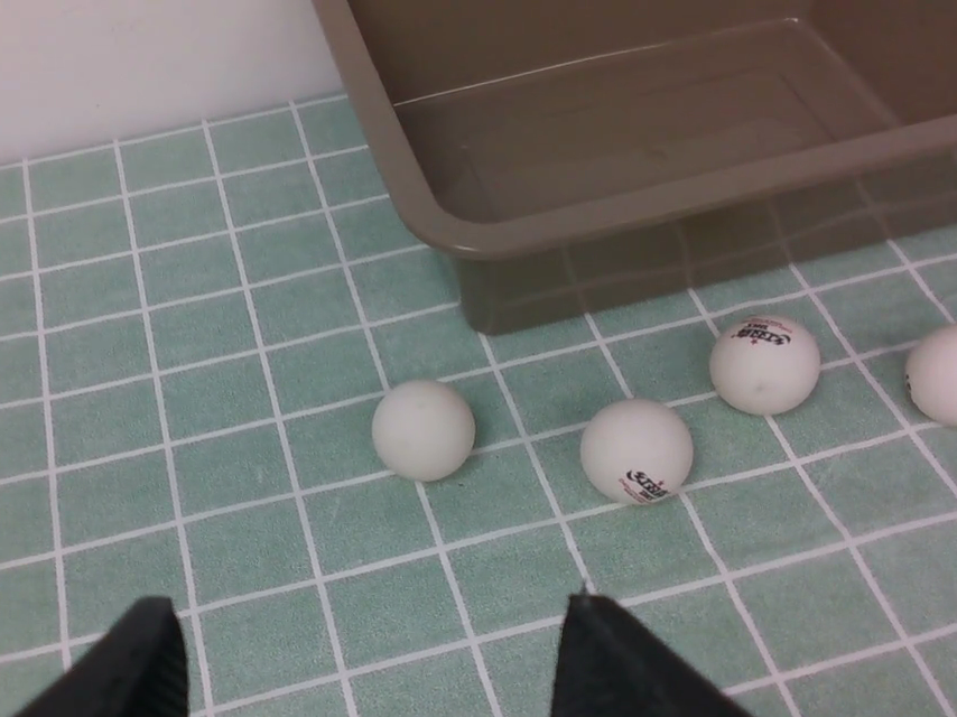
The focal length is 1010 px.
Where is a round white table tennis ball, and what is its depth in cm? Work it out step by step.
Pixel: (634, 435)
Edges: (581, 451), (693, 451)
Apparent size = 693 - 581 = 112 px
Real size ≈ 4.0 cm
Depth = focal length * real size / apparent size = 1010 * 4.0 / 112 = 36.1 cm
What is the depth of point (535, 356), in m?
0.439
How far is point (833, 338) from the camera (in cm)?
43.4
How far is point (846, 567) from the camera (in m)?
0.372
